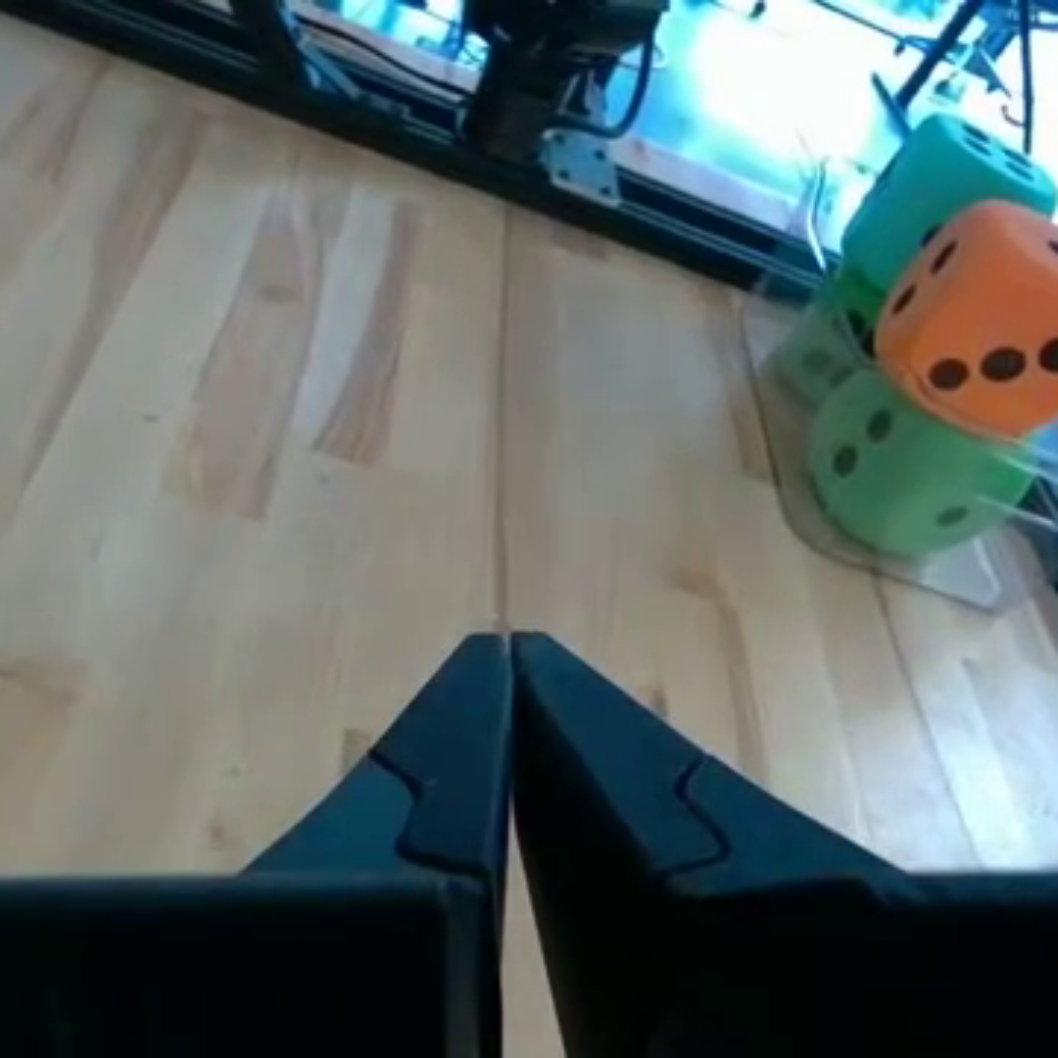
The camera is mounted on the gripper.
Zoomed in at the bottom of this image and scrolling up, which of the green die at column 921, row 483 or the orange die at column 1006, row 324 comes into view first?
The green die.
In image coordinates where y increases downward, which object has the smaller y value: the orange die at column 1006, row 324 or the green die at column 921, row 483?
The orange die.
